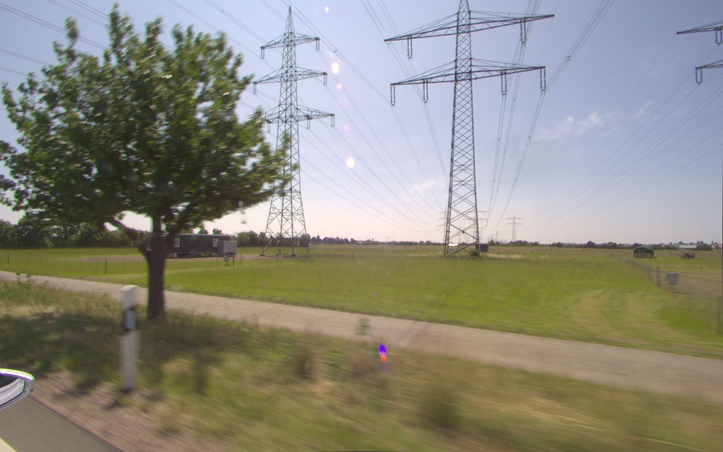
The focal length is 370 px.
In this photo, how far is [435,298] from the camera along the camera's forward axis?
15.2 m

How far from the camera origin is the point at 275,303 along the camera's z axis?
551 inches

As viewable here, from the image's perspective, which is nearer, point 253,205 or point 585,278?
point 253,205

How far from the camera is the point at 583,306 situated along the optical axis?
14489 millimetres

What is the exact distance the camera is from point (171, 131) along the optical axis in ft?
22.1

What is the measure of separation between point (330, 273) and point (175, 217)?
54.4ft

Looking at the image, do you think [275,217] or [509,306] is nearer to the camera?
[509,306]

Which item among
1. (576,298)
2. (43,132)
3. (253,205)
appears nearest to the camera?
(43,132)

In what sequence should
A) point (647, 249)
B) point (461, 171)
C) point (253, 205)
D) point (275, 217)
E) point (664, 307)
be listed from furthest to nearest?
point (647, 249) → point (275, 217) → point (461, 171) → point (664, 307) → point (253, 205)

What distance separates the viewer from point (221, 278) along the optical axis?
2272 cm

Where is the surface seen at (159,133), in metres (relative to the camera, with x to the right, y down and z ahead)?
(-4.36, -2.05, 7.98)

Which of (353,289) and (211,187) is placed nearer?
(211,187)

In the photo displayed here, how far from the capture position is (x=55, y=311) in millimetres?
7674

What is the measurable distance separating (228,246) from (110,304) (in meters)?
49.7

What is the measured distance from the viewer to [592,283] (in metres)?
22.7

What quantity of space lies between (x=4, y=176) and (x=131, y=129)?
301 cm

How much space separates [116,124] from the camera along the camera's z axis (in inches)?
283

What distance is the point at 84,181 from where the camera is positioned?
6.62m

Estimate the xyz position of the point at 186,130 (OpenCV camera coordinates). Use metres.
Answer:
(-3.26, -1.82, 6.86)

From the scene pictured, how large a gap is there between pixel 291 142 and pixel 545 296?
44.7 ft

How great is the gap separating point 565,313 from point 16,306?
15.4 meters

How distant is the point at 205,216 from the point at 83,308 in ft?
10.7

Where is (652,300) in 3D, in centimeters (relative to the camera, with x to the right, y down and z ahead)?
(1226, 275, 1564)
